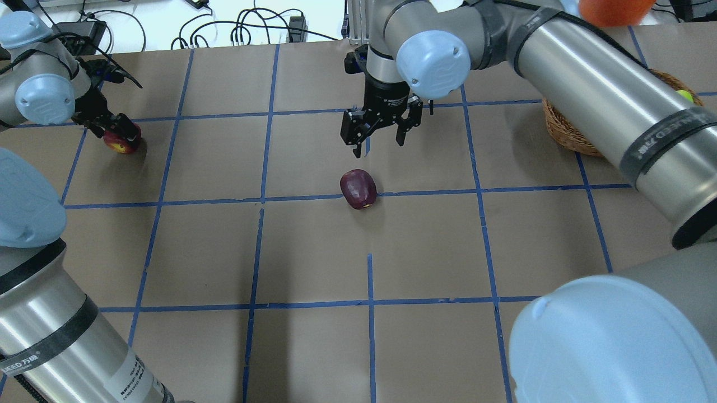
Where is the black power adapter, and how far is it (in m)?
(294, 36), 1.169 m
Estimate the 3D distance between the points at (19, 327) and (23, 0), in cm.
119.0
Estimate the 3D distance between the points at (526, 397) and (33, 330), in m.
0.43
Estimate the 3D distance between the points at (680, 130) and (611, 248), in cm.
59.2
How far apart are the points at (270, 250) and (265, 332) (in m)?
0.17
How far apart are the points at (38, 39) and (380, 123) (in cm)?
58.6
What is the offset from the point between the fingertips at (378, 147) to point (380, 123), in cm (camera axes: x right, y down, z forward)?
0.0, -3.1, -7.9
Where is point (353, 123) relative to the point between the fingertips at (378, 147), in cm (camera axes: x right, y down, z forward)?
-4.7, -2.7, -9.5
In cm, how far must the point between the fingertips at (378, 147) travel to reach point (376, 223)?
18.3
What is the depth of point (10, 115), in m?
0.63
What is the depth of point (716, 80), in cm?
95.5
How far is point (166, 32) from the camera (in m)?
1.24
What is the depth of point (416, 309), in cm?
77.4
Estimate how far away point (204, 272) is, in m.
0.83
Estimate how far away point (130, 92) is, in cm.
104.6
